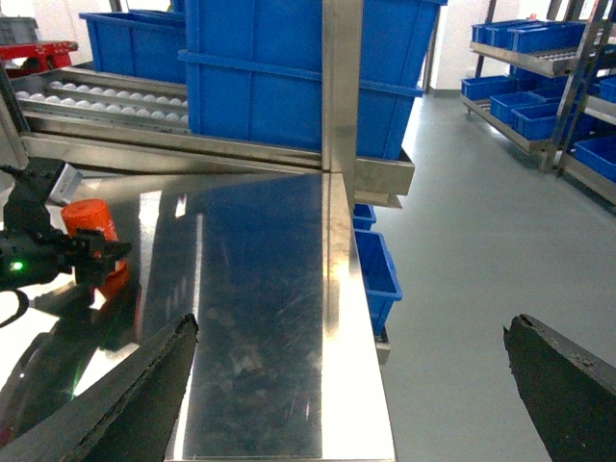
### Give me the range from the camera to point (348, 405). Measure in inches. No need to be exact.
I'd estimate 12 in.

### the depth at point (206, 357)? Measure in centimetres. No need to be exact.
Approximately 36 cm.

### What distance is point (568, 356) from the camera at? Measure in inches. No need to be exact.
Roughly 3 in.

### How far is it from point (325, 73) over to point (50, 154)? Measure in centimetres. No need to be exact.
approx 56 cm

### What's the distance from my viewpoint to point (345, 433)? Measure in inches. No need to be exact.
That's 12 in.

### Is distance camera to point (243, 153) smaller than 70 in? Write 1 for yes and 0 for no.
1

